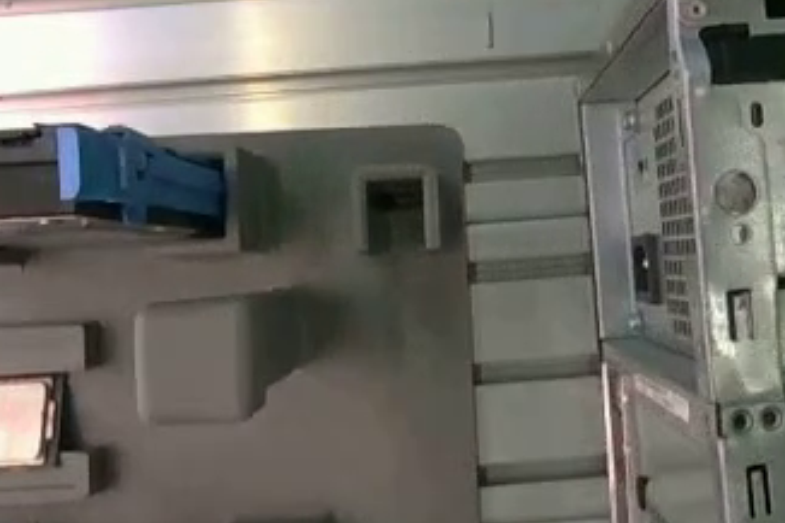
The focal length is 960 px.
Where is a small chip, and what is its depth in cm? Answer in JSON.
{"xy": [10, 410], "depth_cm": 35.5}
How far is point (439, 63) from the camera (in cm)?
38.0
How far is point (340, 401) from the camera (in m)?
0.368
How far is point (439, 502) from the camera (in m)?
0.368
